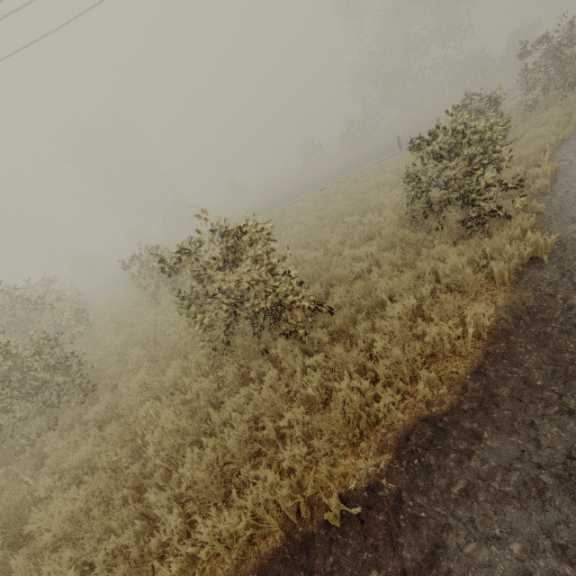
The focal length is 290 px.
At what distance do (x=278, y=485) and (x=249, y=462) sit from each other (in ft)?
3.68

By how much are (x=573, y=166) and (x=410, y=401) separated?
27.8 ft

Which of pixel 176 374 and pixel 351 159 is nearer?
pixel 176 374

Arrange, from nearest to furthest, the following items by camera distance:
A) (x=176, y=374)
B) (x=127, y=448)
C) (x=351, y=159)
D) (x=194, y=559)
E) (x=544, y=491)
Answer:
(x=544, y=491) < (x=194, y=559) < (x=127, y=448) < (x=176, y=374) < (x=351, y=159)

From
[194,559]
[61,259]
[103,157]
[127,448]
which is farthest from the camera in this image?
[61,259]

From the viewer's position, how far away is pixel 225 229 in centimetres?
483

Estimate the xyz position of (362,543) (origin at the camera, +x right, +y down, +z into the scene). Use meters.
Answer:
(0.74, 2.54, 2.87)

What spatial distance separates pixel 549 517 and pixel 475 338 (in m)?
2.25

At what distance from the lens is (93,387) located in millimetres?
7262

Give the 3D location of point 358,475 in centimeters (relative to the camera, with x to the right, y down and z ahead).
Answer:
(83, 221, 340)

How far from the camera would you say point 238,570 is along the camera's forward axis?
3104mm

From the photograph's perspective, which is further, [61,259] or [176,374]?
[61,259]

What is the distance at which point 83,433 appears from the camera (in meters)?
6.29

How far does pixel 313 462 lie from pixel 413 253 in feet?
15.1

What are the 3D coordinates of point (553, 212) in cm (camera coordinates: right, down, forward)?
(572, -162, 621)

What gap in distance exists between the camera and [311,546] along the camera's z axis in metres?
3.01

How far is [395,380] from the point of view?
4.14 metres

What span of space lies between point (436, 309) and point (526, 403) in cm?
152

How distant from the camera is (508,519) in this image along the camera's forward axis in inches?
102

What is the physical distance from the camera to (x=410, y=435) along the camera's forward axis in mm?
3543

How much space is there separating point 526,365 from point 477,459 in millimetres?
1457

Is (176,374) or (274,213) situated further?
(274,213)

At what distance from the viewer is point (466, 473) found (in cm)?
299
